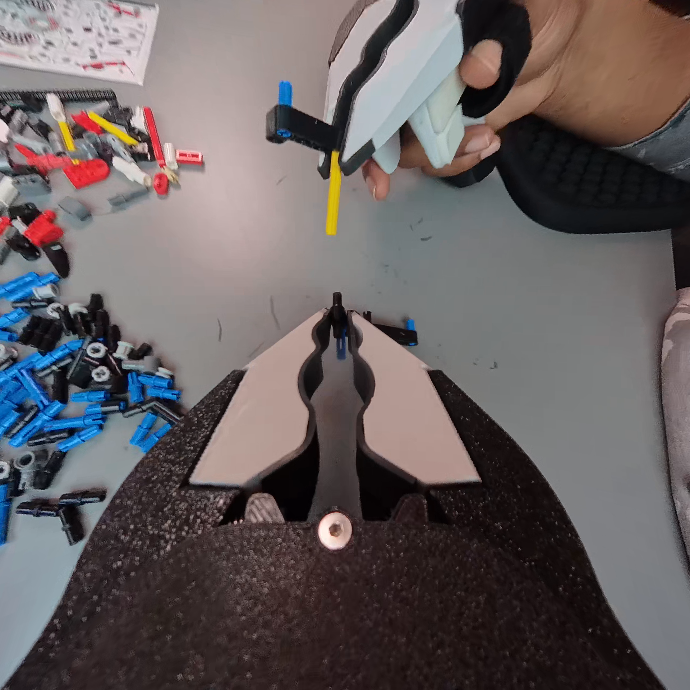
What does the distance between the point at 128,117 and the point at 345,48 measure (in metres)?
0.16

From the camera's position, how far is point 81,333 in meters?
0.15

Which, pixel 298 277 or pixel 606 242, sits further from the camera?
pixel 606 242

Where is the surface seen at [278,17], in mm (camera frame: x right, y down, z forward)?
(-64, -318, 281)

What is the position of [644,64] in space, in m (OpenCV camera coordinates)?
(0.199, -0.186, 0.192)

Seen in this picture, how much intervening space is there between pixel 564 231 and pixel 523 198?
44 mm

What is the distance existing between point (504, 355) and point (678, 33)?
23.6 cm

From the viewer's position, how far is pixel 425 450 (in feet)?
0.23

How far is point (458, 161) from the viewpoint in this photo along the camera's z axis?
19.9 centimetres

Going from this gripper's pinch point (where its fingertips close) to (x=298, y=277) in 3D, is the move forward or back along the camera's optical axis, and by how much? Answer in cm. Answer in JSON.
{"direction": "forward", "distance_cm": 3.6}

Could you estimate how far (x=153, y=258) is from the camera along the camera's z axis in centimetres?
17.8

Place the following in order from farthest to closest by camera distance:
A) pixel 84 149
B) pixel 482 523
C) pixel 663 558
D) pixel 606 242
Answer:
1. pixel 606 242
2. pixel 84 149
3. pixel 663 558
4. pixel 482 523

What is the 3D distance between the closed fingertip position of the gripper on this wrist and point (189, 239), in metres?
0.12

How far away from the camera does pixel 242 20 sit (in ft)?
0.89

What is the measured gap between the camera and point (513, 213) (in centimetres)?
23.9

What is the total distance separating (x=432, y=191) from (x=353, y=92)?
126 millimetres

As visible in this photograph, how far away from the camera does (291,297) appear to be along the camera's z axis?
183 mm

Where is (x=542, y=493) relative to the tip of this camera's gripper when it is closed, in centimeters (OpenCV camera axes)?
(4.2, 4.6, -9.1)

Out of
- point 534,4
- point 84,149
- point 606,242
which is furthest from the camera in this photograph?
point 606,242

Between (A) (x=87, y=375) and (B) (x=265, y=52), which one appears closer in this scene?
(A) (x=87, y=375)

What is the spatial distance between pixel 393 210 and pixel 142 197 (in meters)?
0.17

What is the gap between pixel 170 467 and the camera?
66 millimetres

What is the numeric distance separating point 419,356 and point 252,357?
0.10m

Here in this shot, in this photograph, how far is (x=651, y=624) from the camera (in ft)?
0.48

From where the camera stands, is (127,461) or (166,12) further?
(166,12)

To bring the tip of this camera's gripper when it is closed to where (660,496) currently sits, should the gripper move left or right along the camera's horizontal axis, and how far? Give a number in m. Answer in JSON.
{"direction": "right", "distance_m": 0.187}

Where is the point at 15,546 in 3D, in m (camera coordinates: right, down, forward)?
(-0.139, 0.085, 0.123)
